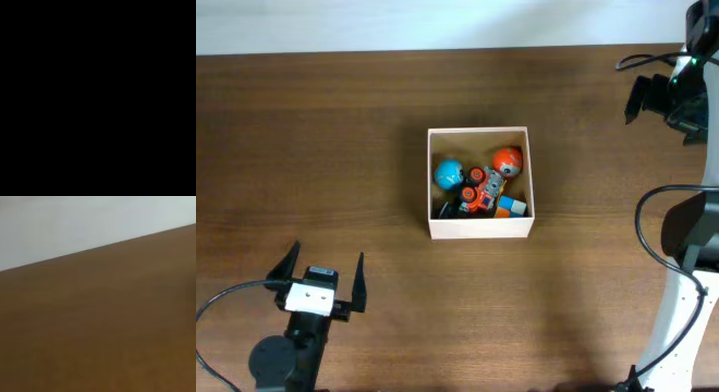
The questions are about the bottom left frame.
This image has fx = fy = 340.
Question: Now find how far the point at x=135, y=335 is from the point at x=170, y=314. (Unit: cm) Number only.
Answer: 5.2

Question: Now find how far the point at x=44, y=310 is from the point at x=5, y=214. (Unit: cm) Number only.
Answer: 20.9

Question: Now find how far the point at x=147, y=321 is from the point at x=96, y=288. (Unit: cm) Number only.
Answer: 12.1

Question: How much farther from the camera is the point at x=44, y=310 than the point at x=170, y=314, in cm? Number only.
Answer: 8.8

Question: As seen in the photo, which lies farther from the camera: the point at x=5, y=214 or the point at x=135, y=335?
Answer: point at x=5, y=214

